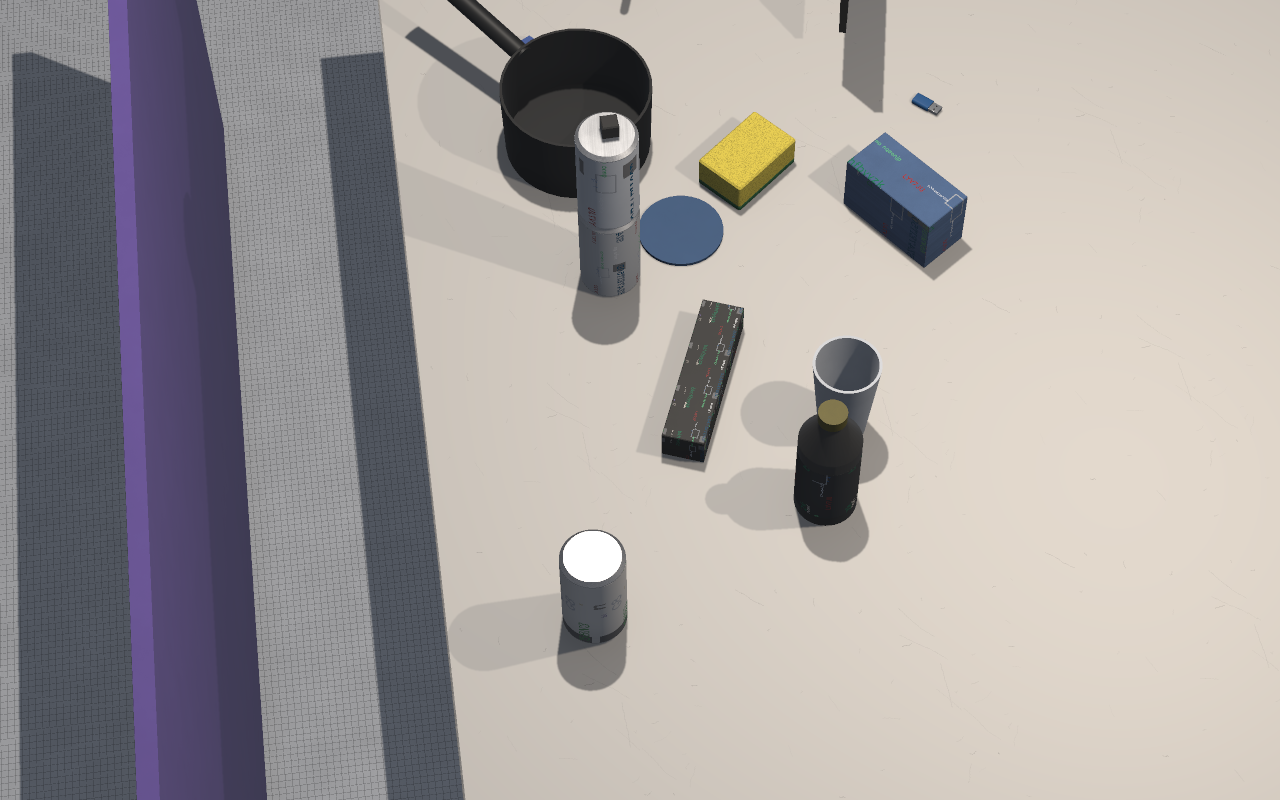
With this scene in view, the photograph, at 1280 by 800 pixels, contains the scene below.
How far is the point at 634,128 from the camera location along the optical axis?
2.823m

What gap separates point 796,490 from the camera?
2.829m

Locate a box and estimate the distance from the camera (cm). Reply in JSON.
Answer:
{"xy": [904, 199], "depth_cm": 298.0}

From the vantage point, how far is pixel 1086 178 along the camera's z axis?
10.134 feet

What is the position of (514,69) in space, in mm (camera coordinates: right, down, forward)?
(-141, -371, 3085)

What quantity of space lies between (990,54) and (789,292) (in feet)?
1.364

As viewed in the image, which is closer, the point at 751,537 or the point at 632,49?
the point at 751,537

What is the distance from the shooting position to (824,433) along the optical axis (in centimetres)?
273.4

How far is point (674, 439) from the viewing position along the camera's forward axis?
2.864m

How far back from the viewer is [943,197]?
117.36 inches

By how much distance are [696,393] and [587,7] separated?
582mm

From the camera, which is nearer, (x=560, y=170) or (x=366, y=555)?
(x=560, y=170)

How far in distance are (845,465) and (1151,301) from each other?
1.516ft

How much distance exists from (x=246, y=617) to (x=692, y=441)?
35.04 inches

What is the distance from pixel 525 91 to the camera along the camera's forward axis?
10.283ft

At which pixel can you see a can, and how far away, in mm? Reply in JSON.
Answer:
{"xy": [607, 173], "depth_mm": 2819}

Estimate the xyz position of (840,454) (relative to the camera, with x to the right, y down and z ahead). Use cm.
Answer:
(20.0, 5.4, 274.3)

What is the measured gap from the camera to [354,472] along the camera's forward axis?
3.772 meters

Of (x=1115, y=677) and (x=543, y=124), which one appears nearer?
(x=1115, y=677)
